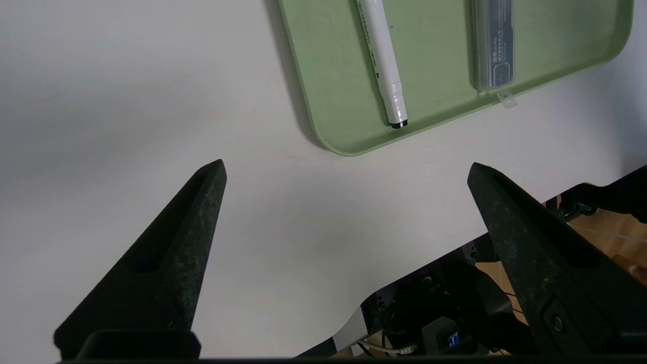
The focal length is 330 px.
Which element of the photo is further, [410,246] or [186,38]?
[410,246]

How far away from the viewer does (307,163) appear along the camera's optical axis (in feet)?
0.847

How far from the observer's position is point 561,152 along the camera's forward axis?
37.3 cm

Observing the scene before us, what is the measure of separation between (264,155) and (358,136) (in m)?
0.078

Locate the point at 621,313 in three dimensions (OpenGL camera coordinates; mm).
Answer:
(60, -26, -65)

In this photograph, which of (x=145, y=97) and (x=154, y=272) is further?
(x=145, y=97)

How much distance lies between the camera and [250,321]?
27.2cm

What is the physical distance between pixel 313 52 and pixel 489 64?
15.9 cm

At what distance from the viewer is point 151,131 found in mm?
212

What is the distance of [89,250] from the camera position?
0.214m

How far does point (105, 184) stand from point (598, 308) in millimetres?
245

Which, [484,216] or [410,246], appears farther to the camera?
[410,246]

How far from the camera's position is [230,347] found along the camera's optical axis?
0.271 metres

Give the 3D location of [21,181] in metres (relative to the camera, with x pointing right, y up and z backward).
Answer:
(-0.180, 0.002, -0.193)

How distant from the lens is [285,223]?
0.862ft

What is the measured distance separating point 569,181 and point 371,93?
0.983ft

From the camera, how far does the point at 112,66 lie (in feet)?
0.644

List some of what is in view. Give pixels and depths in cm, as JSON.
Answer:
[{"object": "grey barcoded case", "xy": [494, 46], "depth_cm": 27.9}, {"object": "white marker pen", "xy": [382, 60], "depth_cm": 24.5}]
